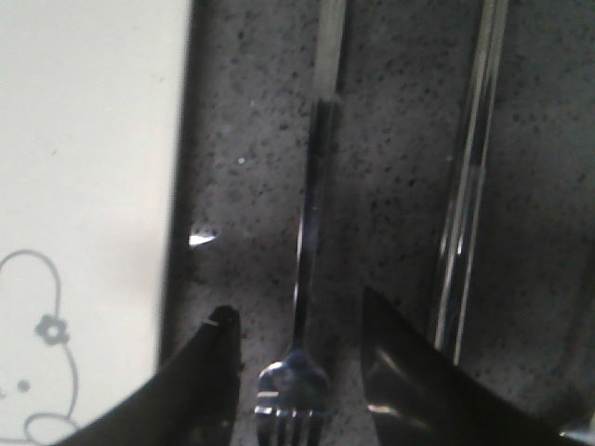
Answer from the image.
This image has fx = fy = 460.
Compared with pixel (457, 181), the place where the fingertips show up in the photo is lower.
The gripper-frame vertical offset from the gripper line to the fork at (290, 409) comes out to 4.9 cm down.
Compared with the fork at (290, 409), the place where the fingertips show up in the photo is higher.
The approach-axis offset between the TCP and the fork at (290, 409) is 2.7 cm.
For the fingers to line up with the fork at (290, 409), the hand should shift 0.5 cm left.
